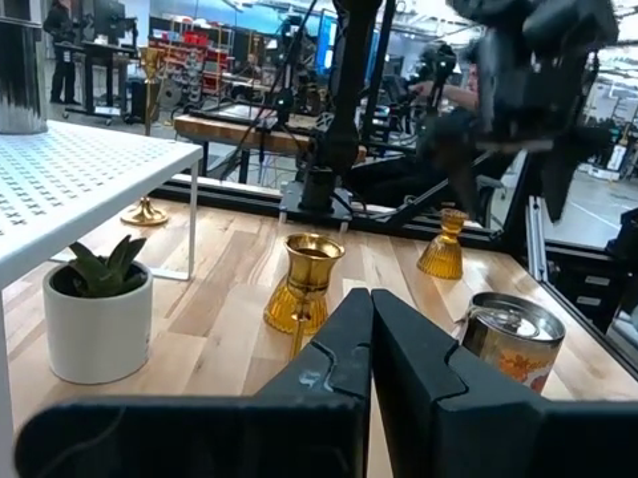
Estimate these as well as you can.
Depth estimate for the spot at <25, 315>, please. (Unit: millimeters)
It's 399 mm away.
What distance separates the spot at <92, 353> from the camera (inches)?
That's 12.9 in.
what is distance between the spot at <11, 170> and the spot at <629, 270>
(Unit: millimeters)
approx 939 mm
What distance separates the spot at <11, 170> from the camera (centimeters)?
29.4 cm.
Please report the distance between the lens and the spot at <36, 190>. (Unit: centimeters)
26.5 cm.
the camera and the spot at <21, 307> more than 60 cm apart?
no
